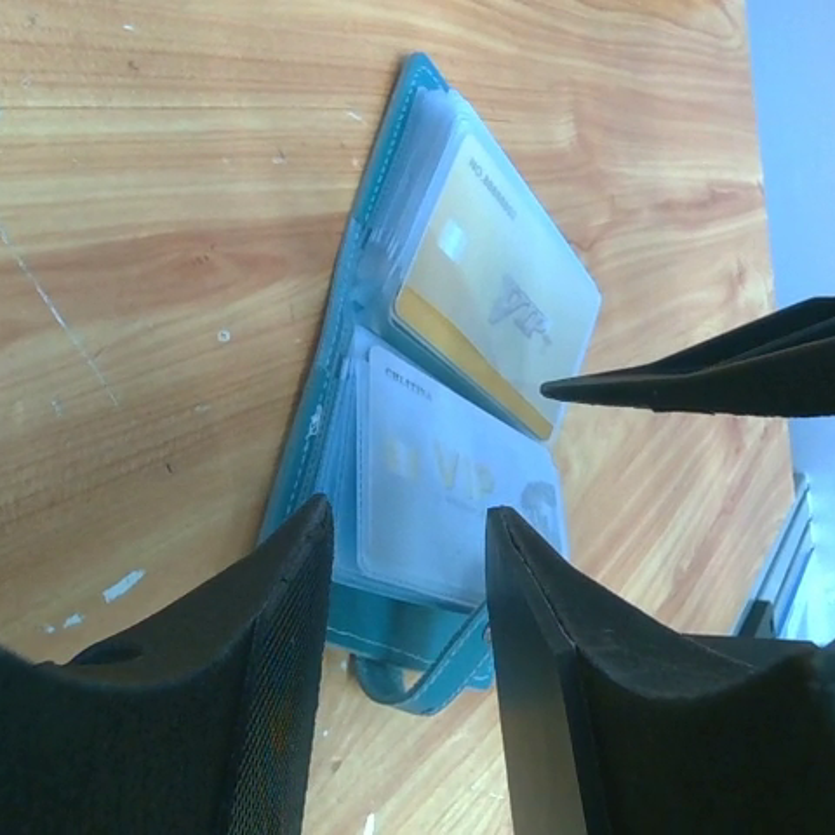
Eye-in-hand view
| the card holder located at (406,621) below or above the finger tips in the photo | below |
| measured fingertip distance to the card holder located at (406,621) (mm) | 47 |
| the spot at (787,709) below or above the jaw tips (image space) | below |
